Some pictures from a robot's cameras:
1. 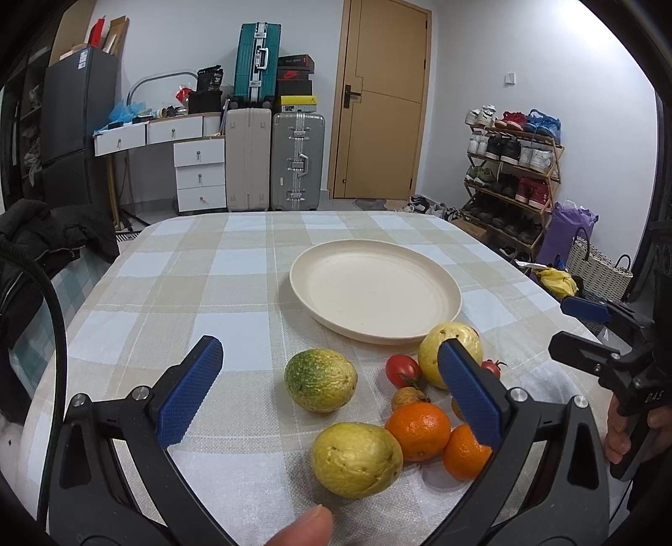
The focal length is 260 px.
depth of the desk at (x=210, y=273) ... 0.308 m
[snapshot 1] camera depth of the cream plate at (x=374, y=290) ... 0.303 m
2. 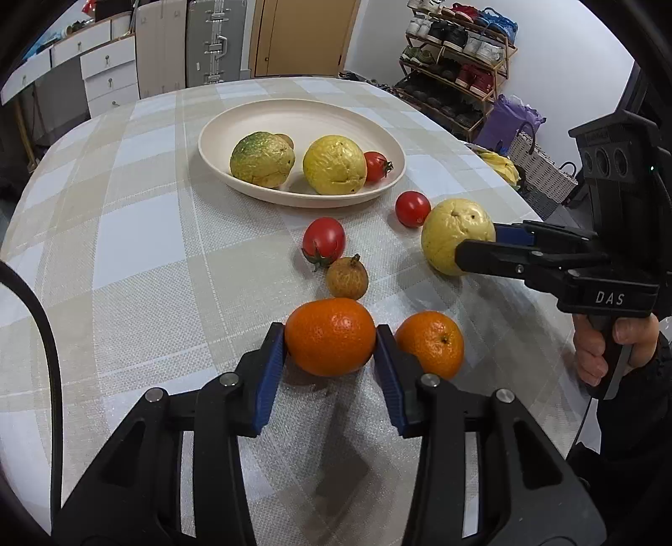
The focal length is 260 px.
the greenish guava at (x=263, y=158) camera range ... 0.160 m
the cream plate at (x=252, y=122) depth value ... 0.251 m
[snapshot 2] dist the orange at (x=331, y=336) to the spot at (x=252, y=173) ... 0.124 m
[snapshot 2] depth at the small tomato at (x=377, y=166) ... 0.211 m
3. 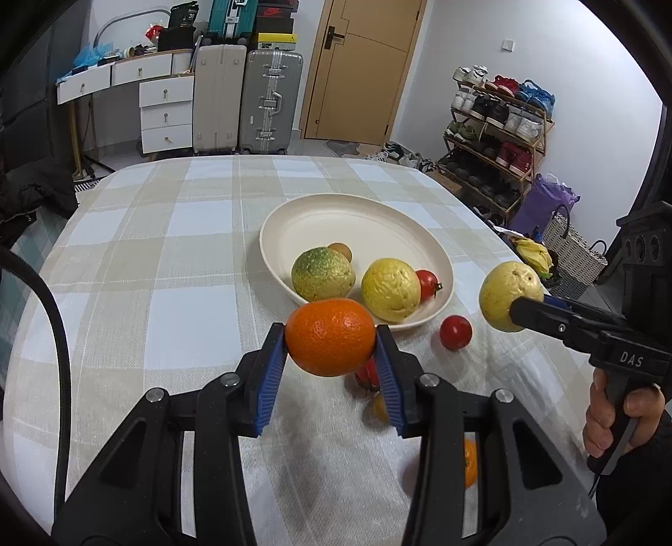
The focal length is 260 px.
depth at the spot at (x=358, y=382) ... 0.159 m
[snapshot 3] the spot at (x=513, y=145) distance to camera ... 1.075 m
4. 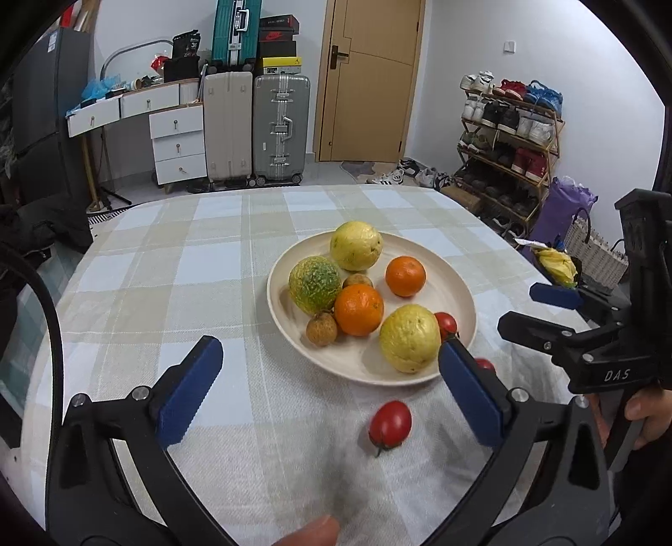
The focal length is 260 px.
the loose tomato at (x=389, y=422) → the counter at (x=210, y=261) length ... 0.244 m
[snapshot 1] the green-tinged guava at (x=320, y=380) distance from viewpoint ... 0.146 m
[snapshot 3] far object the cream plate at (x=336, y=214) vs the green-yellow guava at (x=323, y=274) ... the cream plate
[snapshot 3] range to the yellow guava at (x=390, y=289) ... 0.186 m
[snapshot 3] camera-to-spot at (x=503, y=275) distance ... 0.147 m
